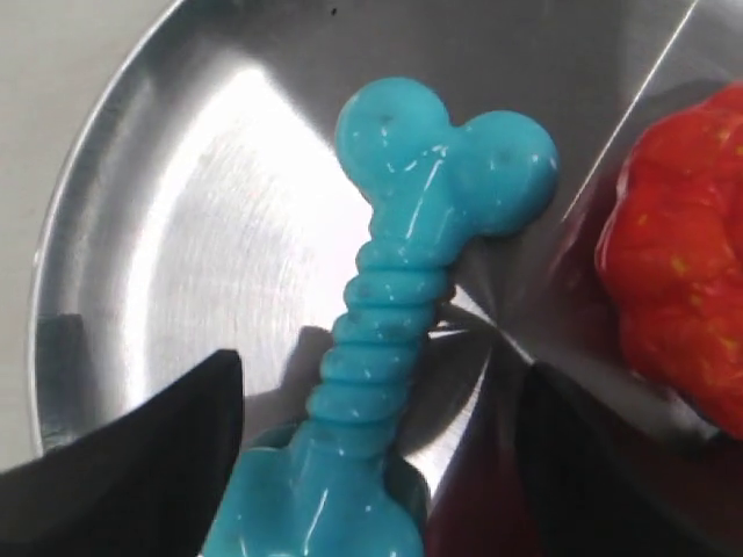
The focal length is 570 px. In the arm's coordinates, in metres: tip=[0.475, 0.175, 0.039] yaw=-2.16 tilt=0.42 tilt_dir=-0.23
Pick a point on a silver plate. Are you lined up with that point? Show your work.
Silver plate: pixel (199, 222)
Where the gripper would land: (387, 395)
Error right in the image ≈ -0.059 m
Error up in the image ≈ 0.043 m
Image right, in the arm's axes = (cos(yaw), sin(yaw)) = (cos(-2.16), sin(-2.16)) = (-0.556, -0.831)
Image up, in the arm's axes = (-sin(yaw), cos(yaw)) = (0.831, -0.556)
Move = error right × image right + error up × image up = -0.059 × (-0.556, -0.831) + 0.043 × (0.831, -0.556) = (0.069, 0.025) m
Target = tip + move = (0.475, 0.175) + (0.069, 0.025) = (0.544, 0.200) m
Distance to move = √(0.069² + 0.025²) = 0.073 m
Lined up (within 0.02 m)? 0.073 ≥ 0.02, so no
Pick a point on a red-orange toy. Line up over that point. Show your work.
Red-orange toy: pixel (679, 267)
Where the gripper would land: (387, 395)
Error right in the image ≈ 0.062 m
Error up in the image ≈ 0.032 m
Image right, in the arm's axes = (cos(yaw), sin(yaw)) = (cos(-2.16), sin(-2.16)) = (-0.556, -0.831)
Image up, in the arm's axes = (-sin(yaw), cos(yaw)) = (0.831, -0.556)
Move = error right × image right + error up × image up = 0.062 × (-0.556, -0.831) + 0.032 × (0.831, -0.556) = (-0.008, -0.069) m
Target = tip + move = (0.475, 0.175) + (-0.008, -0.069) = (0.467, 0.106) m
Distance to move = √((-0.008)² + (-0.069)²) = 0.069 m
Already lined up (within 0.02 m)? 0.069 ≥ 0.02, so no
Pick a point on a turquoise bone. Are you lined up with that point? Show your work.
Turquoise bone: pixel (401, 291)
Where the gripper would land: (387, 395)
Error right in the image ≈ 0.002 m
Error up in the image ≈ 0.026 m
Image right, in the arm's axes = (cos(yaw), sin(yaw)) = (cos(-2.16), sin(-2.16)) = (-0.556, -0.831)
Image up, in the arm's axes = (-sin(yaw), cos(yaw)) = (0.831, -0.556)
Move = error right × image right + error up × image up = 0.002 × (-0.556, -0.831) + 0.026 × (0.831, -0.556) = (0.020, -0.016) m
Target = tip + move = (0.475, 0.175) + (0.020, -0.016) = (0.495, 0.159) m
Distance to move = √(0.020² + (-0.016)²) = 0.026 m
Lined up (within 0.02 m)? 0.026 ≥ 0.02, so no
